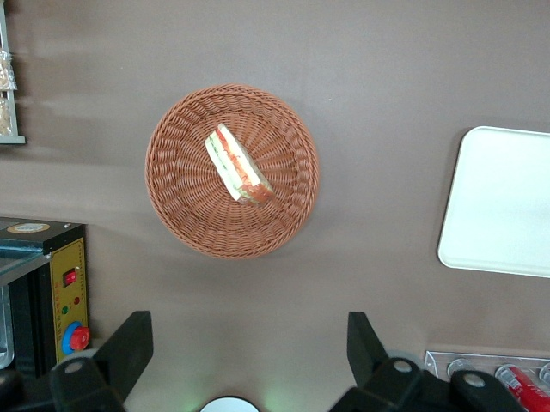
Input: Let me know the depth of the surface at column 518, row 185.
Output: ~0.606 metres
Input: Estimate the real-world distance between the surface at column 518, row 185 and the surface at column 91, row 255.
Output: ~0.818 metres
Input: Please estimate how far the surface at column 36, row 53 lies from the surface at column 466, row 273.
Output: ~0.880 metres
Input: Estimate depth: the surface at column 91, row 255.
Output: ~0.651 metres
